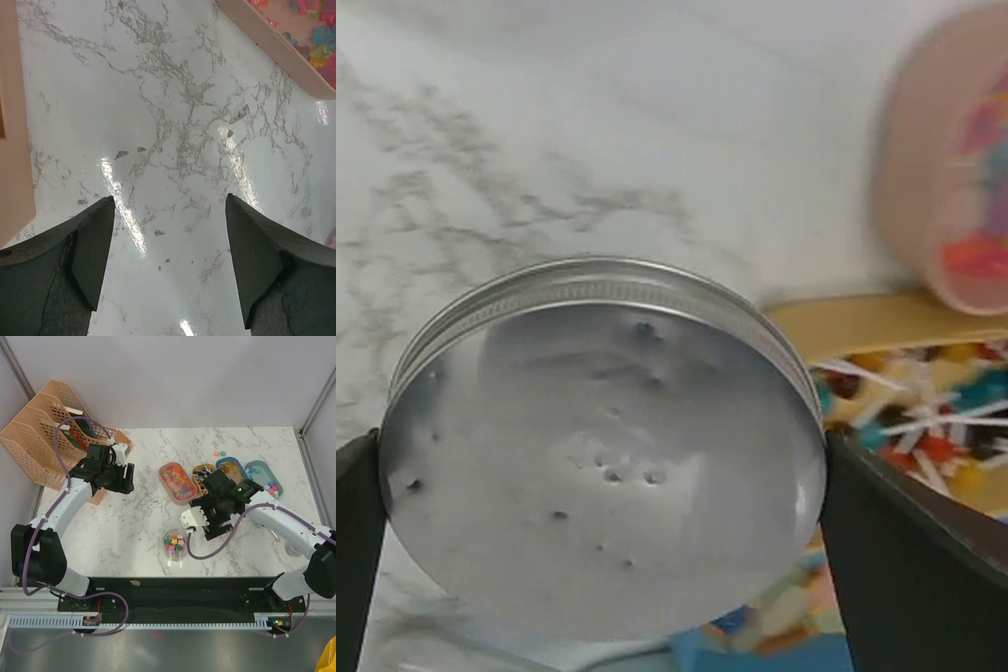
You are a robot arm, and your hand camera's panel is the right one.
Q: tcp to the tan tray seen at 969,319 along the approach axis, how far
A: roughly 4.6 in
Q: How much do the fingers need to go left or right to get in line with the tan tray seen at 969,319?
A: right 5.4 in
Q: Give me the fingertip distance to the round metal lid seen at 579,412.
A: roughly 0.7 in
